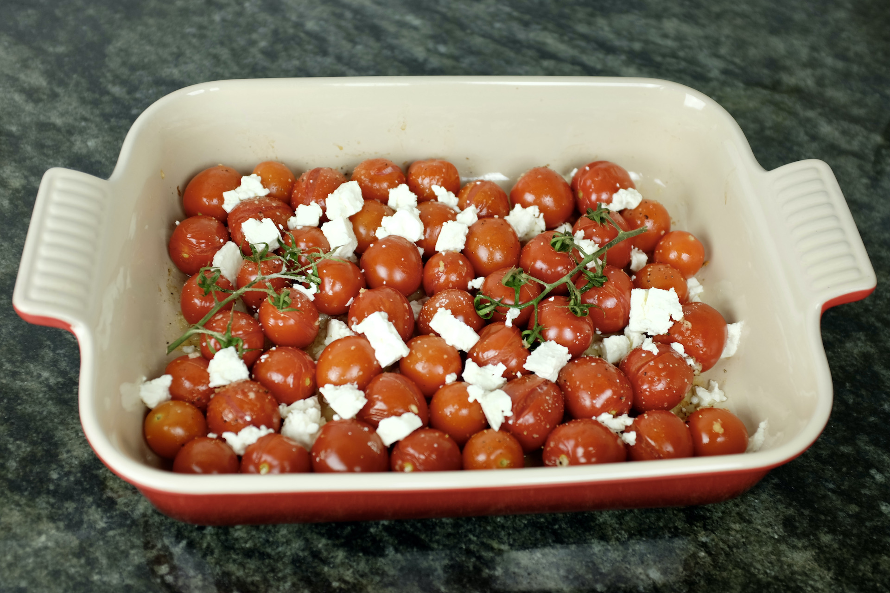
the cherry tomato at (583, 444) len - 29 millimetres
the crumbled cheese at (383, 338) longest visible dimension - 21 millimetres
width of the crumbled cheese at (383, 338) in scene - 12 millimetres
